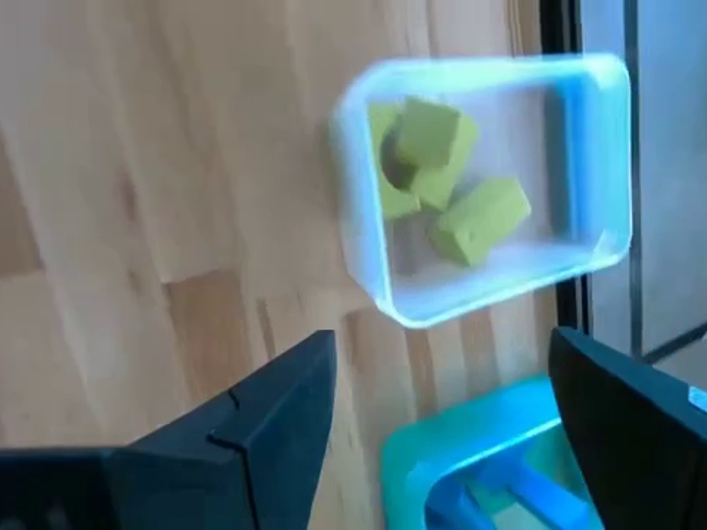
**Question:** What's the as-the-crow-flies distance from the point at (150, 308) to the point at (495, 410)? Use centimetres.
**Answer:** 23.1

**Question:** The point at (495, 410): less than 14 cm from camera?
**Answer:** nope

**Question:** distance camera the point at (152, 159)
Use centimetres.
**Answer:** 24.3

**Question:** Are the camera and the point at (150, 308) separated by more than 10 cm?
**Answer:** yep

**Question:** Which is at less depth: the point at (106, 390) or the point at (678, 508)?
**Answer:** point at (678, 508)

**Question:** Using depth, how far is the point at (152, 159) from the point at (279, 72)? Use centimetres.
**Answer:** 8.0

